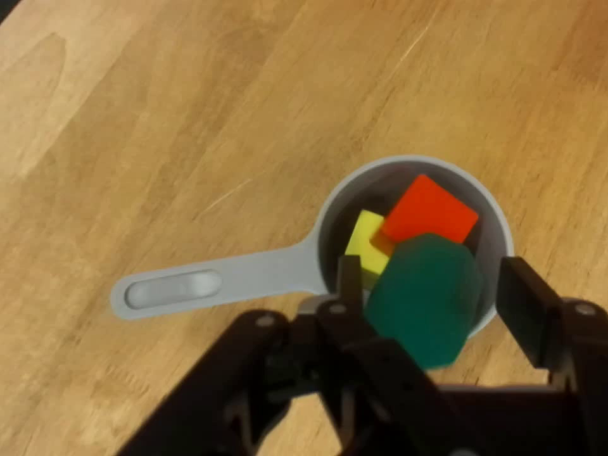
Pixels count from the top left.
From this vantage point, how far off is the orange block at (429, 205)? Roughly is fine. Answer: 19 cm
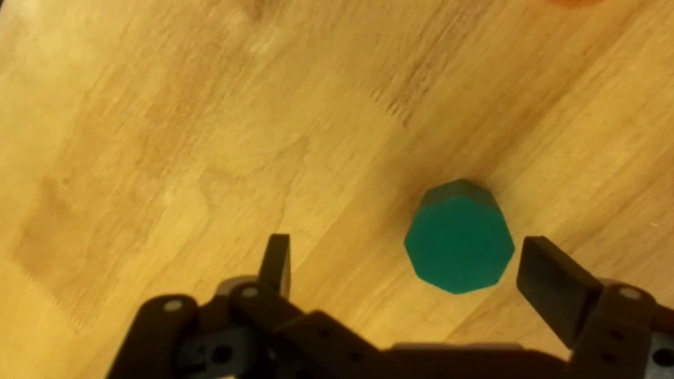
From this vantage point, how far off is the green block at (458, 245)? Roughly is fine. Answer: 16 cm
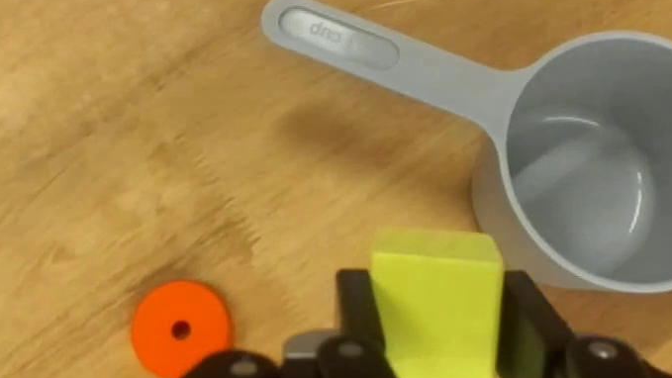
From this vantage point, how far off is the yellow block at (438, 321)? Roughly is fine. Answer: 16 cm
